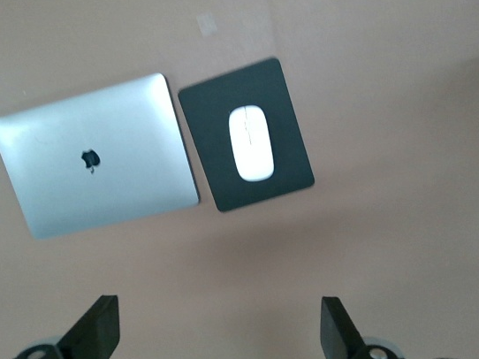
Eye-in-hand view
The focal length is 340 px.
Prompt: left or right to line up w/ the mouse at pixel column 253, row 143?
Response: right

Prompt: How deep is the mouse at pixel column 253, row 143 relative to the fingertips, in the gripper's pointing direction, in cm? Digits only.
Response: 36.5

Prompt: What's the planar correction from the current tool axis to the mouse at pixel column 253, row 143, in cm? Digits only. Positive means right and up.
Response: 2.6, 7.9

